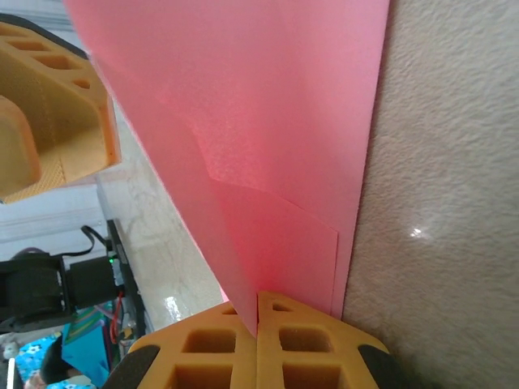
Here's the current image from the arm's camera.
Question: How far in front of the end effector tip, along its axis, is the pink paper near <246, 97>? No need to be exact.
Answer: Close to 1 centimetre.

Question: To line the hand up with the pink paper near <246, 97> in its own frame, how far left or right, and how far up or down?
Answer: Go 0.4 centimetres left and 5.9 centimetres up.

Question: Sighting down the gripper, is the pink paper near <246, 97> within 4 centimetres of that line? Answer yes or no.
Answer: no

